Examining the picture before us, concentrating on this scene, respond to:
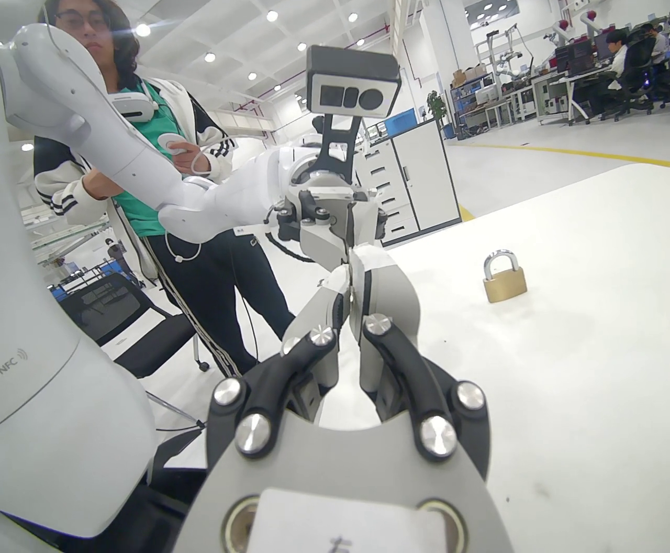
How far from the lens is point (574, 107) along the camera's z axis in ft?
12.41

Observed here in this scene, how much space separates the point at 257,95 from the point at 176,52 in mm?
2245

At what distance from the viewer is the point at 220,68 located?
16.133ft

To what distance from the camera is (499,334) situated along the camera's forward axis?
0.838 ft

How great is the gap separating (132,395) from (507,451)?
0.48m

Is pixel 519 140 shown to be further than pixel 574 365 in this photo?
Yes

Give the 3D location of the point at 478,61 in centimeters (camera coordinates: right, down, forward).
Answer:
(296.6, -414.8, 497.9)

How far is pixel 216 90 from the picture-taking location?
5.50m

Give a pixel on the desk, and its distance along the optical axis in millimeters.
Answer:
(576, 340), 212 millimeters

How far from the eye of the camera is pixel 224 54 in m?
4.53

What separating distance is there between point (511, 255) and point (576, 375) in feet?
0.45

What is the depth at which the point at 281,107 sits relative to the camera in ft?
19.48

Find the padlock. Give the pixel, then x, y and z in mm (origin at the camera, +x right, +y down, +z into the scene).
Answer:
[505, 278], at (197, 21, 286)

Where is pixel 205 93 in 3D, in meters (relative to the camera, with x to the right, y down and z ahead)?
(-2.953, -3.762, 5.429)

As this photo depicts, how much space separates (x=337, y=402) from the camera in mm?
269

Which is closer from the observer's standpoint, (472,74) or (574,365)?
(574,365)

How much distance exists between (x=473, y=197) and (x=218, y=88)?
19.691ft

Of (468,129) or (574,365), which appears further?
(468,129)

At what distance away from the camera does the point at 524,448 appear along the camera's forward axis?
0.532 feet
